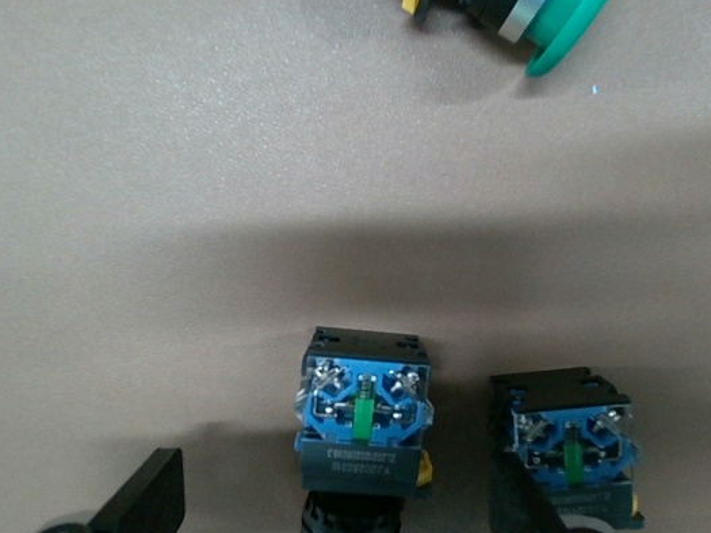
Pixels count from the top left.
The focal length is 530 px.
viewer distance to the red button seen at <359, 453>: 142 mm.
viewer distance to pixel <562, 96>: 154 mm.
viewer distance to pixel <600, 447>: 143 mm.
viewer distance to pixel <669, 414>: 172 mm.
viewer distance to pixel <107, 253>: 160 mm.
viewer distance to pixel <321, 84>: 153 mm.
